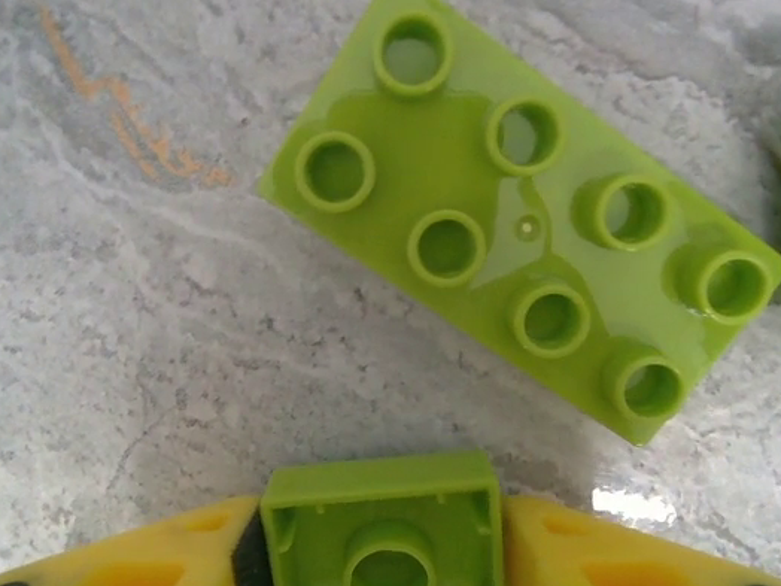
(1) What's the green brick @ (x=435, y=157)'s width (inches)? Just the number.
Solution: 1.2
(2) So how long's the green brick @ (x=435, y=157) (inches)? Just the number.
Solution: 2.5
